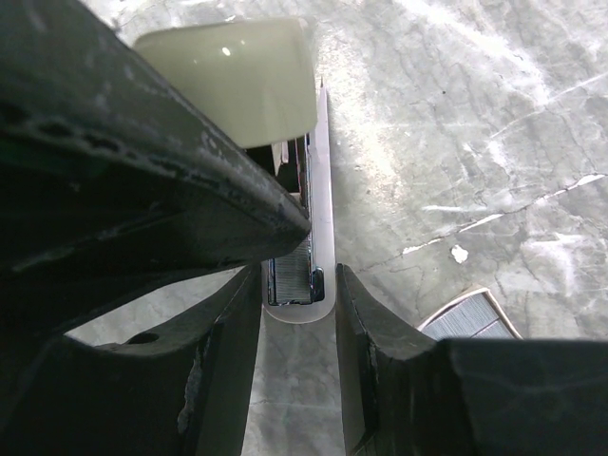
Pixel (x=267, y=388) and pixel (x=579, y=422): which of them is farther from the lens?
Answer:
pixel (x=267, y=388)
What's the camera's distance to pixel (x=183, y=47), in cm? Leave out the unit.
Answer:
6.2
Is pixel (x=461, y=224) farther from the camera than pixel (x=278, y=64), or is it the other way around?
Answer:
pixel (x=461, y=224)
